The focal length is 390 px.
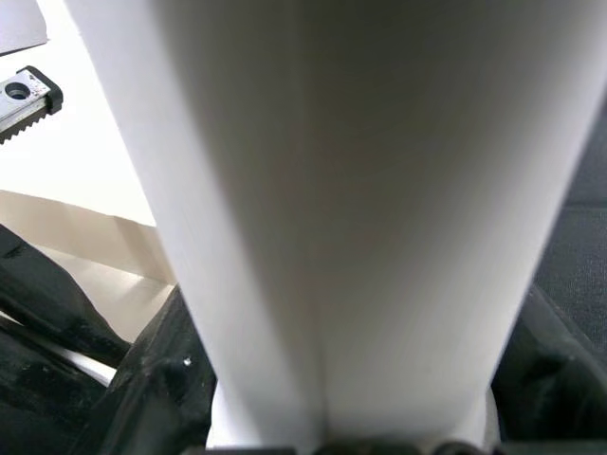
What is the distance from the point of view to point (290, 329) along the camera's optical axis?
2.42 inches

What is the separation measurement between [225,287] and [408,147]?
1.46 inches

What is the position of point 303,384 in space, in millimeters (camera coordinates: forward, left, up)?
(67, 0, -28)

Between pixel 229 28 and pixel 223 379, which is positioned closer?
pixel 229 28

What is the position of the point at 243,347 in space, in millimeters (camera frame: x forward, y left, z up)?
(68, 11, -22)

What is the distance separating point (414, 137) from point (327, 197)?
0.49 inches

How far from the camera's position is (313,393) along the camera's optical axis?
0.068m

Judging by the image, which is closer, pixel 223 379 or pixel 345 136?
pixel 345 136

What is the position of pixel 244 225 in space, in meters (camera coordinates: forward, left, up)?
(0.054, 0.008, 0.000)

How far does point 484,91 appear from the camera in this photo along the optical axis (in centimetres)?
4.2

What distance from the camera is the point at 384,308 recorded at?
5.7 centimetres

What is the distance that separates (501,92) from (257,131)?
0.092ft

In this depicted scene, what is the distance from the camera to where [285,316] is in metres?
0.060

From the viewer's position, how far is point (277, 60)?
4.1cm

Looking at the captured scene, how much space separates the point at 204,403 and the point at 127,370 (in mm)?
15

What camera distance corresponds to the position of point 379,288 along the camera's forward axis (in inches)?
2.17

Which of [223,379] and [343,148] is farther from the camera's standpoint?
[223,379]

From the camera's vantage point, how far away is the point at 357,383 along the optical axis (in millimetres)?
66

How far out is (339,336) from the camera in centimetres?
6.1

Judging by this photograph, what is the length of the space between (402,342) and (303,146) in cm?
3.6

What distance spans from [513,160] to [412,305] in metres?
0.024
